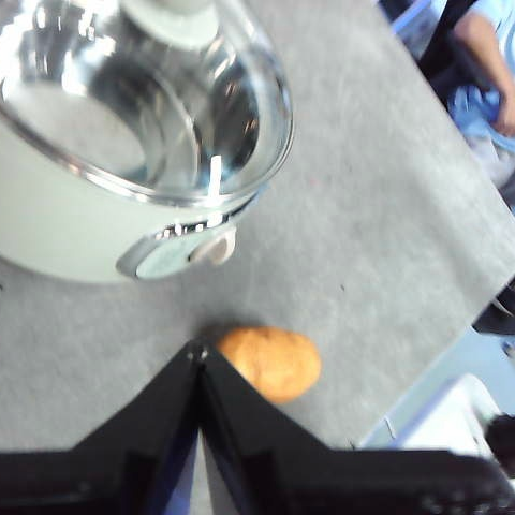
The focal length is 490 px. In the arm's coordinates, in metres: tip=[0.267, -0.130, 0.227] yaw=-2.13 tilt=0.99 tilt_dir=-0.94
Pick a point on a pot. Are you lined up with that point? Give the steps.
Pot: pixel (98, 138)
Where the gripper would land if lowered straight down: (21, 462)
Gap right in the picture ≈ 0.012 m
Gap up in the picture ≈ 0.255 m
Picture right, in the arm's axes = (cos(yaw), sin(yaw)) = (cos(-2.13), sin(-2.13)) = (-0.531, -0.848)
Picture up, in the arm's axes = (-sin(yaw), cos(yaw)) = (0.848, -0.531)
Move = gap right × picture right + gap up × picture up = 0.012 × (-0.531, -0.848) + 0.255 × (0.848, -0.531) = (0.210, -0.146) m
New position = tip + move = (0.267, -0.130) + (0.210, -0.146) = (0.477, -0.276) m
Distance to move = √(0.210² + (-0.146)²) = 0.256 m
Lined up (within 0.02 m)? 0.256 ≥ 0.02, so no
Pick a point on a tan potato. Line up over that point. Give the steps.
Tan potato: pixel (279, 359)
Where the gripper would land if lowered straight down: (21, 462)
Gap right in the picture ≈ 0.174 m
Gap up in the picture ≈ 0.082 m
Picture right, in the arm's axes = (cos(yaw), sin(yaw)) = (cos(-2.13), sin(-2.13)) = (-0.531, -0.848)
Picture up, in the arm's axes = (-sin(yaw), cos(yaw)) = (0.848, -0.531)
Move = gap right × picture right + gap up × picture up = 0.174 × (-0.531, -0.848) + 0.082 × (0.848, -0.531) = (-0.023, -0.191) m
New position = tip + move = (0.267, -0.130) + (-0.023, -0.191) = (0.244, -0.321) m
Distance to move = √((-0.023)² + (-0.191)²) = 0.192 m
Lined up already (within 0.02 m)? 0.192 ≥ 0.02, so no
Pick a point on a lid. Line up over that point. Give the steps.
Lid: pixel (158, 97)
Where the gripper would land if lowered straight down: (21, 462)
Gap right in the picture ≈ 0.052 m
Gap up in the picture ≈ 0.297 m
Picture right, in the arm's axes = (cos(yaw), sin(yaw)) = (cos(-2.13), sin(-2.13)) = (-0.531, -0.848)
Picture up, in the arm's axes = (-sin(yaw), cos(yaw)) = (0.848, -0.531)
Move = gap right × picture right + gap up × picture up = 0.052 × (-0.531, -0.848) + 0.297 × (0.848, -0.531) = (0.224, -0.202) m
New position = tip + move = (0.267, -0.130) + (0.224, -0.202) = (0.491, -0.332) m
Distance to move = √(0.224² + (-0.202)²) = 0.302 m
Lined up already (within 0.02 m)? 0.302 ≥ 0.02, so no
